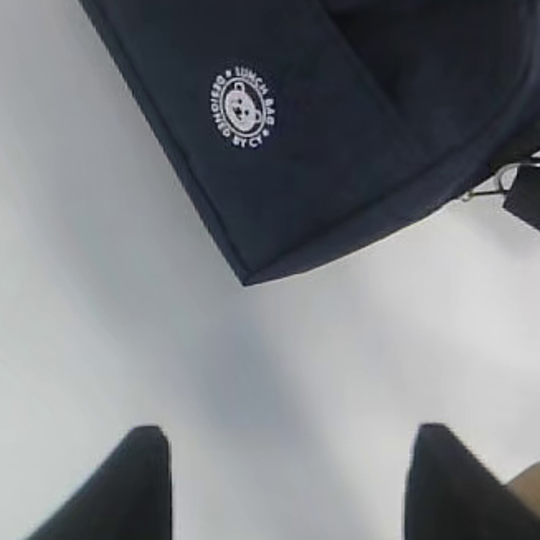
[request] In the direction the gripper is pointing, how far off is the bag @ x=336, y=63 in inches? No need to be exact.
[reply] 10 inches.
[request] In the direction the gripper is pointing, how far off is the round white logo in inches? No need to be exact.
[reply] 11 inches.
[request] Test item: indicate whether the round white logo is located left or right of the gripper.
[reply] Left.
